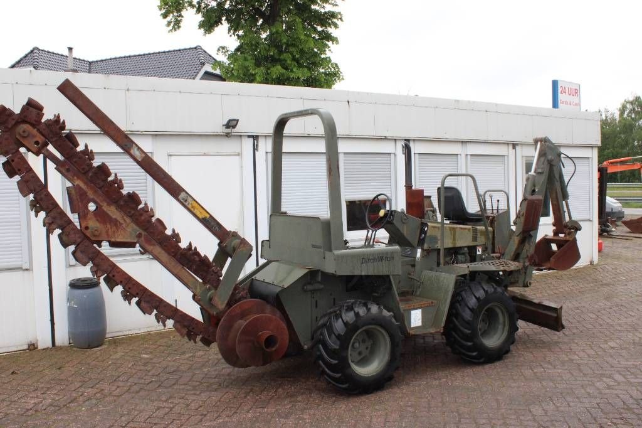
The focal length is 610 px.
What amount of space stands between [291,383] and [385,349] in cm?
103

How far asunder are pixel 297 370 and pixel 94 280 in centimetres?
305

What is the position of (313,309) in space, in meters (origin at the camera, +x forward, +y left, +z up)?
(5.94, 0.07, -0.93)

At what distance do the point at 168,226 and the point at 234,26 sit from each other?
16.8 metres

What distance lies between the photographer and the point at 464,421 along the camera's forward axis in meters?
5.02

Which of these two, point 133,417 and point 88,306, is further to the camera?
point 88,306

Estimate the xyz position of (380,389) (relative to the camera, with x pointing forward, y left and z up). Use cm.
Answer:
(577, -56, -166)

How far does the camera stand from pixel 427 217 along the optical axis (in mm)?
7430

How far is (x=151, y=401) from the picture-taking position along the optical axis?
18.8 feet

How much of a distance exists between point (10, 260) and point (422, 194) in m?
5.18

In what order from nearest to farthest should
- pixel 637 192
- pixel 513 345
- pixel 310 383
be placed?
pixel 310 383 < pixel 513 345 < pixel 637 192

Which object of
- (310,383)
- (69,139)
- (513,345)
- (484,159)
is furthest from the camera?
(484,159)

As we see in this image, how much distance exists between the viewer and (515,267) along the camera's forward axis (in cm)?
706

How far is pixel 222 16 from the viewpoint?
945 inches

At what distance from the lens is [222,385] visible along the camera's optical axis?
6.16 metres

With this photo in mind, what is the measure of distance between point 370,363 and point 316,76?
680 inches

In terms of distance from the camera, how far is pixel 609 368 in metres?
6.37

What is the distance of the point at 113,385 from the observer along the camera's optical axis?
627 cm

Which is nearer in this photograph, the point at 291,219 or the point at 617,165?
the point at 291,219

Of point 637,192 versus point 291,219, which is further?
point 637,192

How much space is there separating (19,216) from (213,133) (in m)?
2.77

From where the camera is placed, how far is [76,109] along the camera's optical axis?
787cm

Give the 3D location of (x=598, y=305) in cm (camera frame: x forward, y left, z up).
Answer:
(960, -436, -144)
